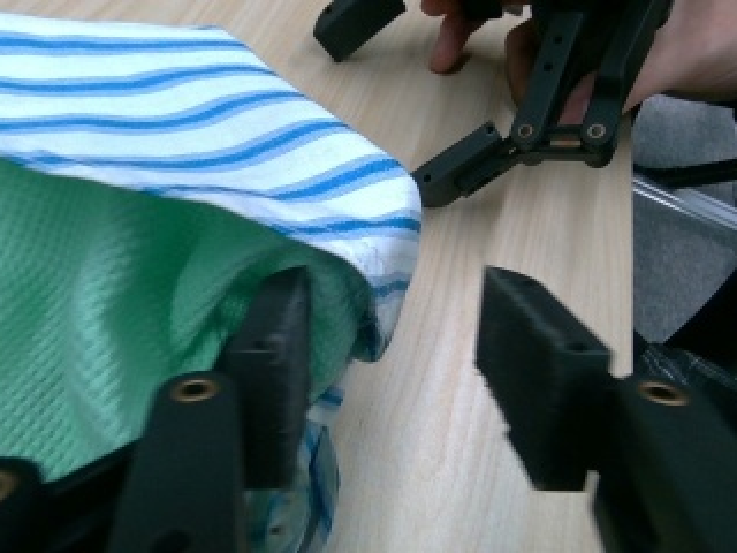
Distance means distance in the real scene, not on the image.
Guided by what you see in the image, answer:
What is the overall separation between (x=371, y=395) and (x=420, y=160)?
10.9cm

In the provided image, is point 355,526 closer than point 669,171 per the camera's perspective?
Yes

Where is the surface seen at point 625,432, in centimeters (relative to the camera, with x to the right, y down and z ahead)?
(3.3, 2.0, 6.5)

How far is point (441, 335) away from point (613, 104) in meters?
0.096

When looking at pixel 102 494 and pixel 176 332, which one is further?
pixel 176 332

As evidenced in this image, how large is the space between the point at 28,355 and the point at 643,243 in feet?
4.418

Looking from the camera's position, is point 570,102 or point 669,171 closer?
point 570,102

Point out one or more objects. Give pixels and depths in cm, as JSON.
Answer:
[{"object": "green waffle-weave cloth", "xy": [38, 302], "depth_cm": 12.2}]

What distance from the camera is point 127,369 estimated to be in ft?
0.351

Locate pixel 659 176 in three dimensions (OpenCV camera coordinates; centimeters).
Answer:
(78.1, -26.9, 136.1)

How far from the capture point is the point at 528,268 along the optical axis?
0.204 m

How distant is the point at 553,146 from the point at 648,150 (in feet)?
4.879

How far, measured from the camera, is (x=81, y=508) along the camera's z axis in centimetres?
6.0

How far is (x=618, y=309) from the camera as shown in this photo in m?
0.205

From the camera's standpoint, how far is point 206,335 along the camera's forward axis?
122 millimetres

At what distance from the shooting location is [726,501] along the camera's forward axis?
0.050 metres

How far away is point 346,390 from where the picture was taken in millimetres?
160

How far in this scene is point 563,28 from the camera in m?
0.173
